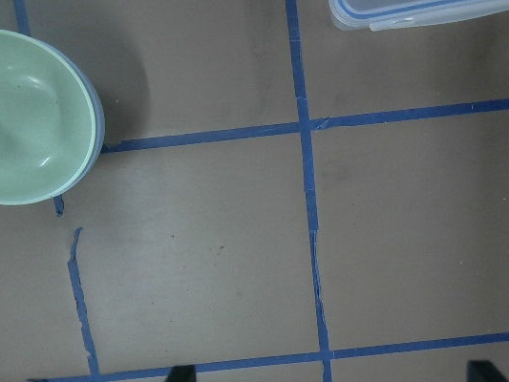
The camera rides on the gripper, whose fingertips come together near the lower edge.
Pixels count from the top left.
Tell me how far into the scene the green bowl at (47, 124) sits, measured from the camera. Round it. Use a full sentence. The camera is separated from the green bowl by 0.41 metres.
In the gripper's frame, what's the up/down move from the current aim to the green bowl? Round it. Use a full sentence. In the eye-in-hand camera, the up/down gap between the gripper's aim and the green bowl is 0.11 metres up.
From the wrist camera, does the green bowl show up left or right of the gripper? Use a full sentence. To bring the tool in line with the green bowl, nudge it left.
